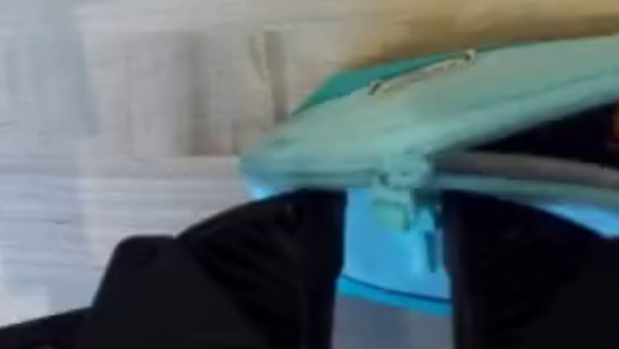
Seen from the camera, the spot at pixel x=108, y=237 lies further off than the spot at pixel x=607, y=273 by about 6.9 inches.
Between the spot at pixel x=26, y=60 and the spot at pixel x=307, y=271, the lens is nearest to the spot at pixel x=307, y=271.
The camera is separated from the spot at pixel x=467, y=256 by 5.8 inches.
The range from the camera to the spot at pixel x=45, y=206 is 12.3 inches.
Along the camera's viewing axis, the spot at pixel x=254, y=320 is 5.1 inches out.
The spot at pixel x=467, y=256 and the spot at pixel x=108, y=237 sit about 7.5 inches from each other.
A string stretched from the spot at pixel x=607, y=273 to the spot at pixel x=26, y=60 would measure 9.8 inches.
